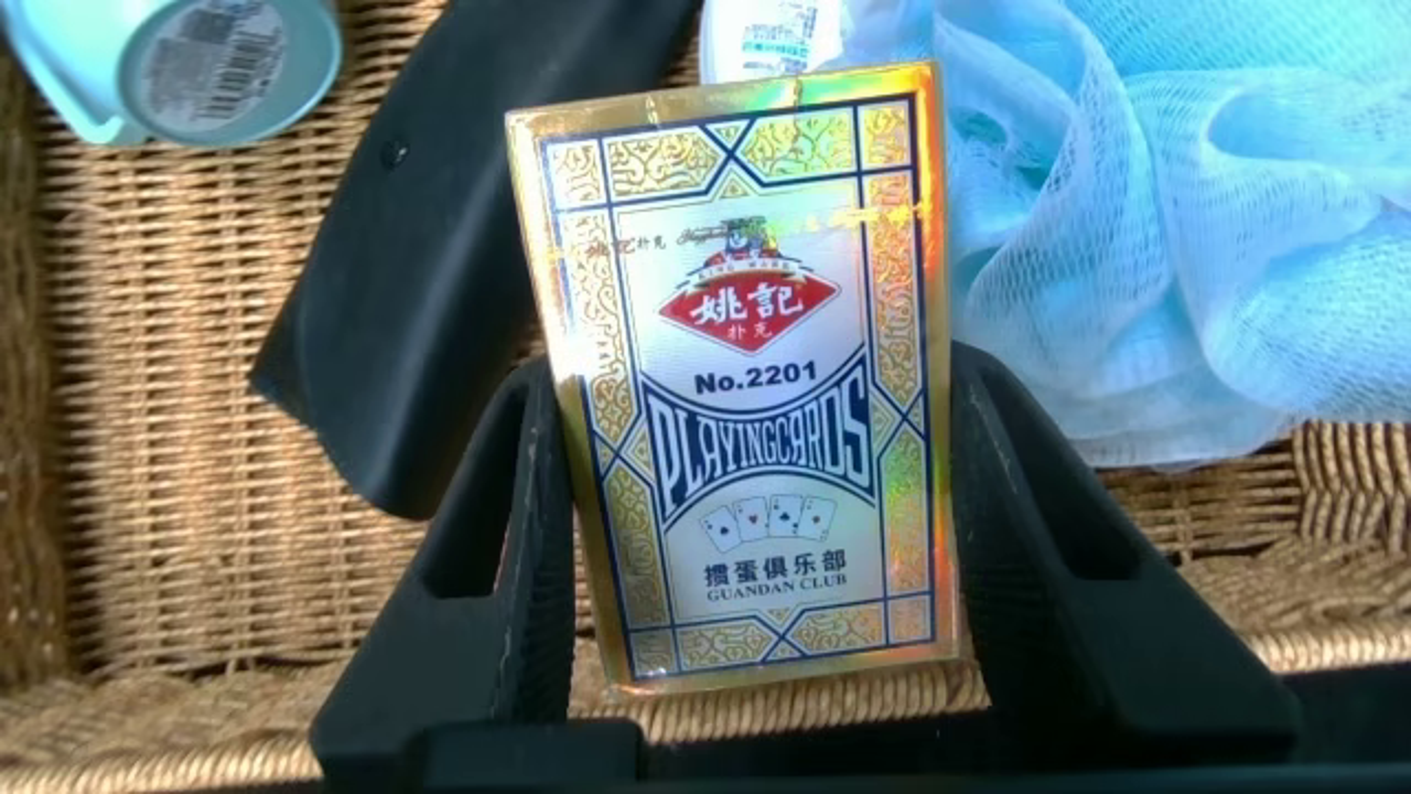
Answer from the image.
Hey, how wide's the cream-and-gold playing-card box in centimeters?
5.5cm or so.

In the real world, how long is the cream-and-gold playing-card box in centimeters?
9.0cm or so.

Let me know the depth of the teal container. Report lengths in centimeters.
Estimated at 18.1cm.

